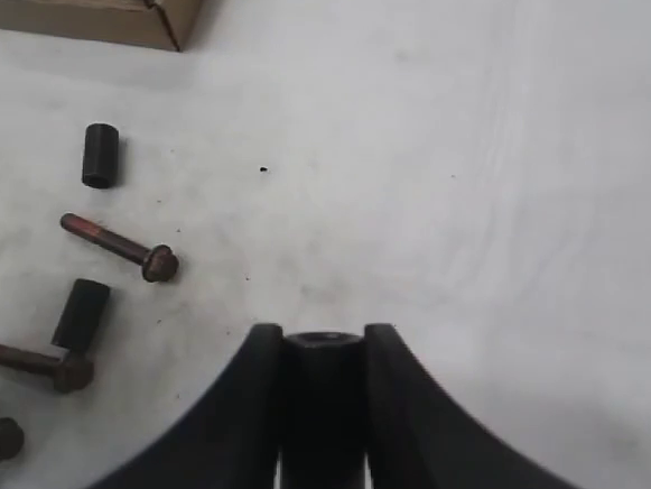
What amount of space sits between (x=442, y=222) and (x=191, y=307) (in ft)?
0.454

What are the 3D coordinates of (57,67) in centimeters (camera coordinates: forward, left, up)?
(35.4, 17.6, 11.6)

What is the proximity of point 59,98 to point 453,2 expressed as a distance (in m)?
0.255

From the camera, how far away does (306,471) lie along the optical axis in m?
0.105

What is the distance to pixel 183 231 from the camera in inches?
11.93

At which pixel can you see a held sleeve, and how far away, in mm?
[323, 406], 104 mm

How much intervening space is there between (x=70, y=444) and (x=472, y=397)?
0.632 ft

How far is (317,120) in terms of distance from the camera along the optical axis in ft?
1.040

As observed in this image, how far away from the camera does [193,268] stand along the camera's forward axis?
11.61 inches

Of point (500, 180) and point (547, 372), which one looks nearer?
point (547, 372)

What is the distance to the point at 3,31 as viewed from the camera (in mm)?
371

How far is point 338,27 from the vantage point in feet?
1.110

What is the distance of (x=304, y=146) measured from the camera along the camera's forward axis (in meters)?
0.312

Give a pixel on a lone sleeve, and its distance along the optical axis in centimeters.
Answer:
(100, 154), 30.9 centimeters

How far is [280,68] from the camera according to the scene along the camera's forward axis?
33.3 centimetres

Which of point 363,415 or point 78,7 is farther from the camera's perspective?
point 78,7

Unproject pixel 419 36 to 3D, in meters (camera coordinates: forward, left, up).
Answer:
(0.329, -0.058, 0.127)

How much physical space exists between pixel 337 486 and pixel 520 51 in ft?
0.938

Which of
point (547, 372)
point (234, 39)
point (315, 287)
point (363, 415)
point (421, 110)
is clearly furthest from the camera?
point (234, 39)
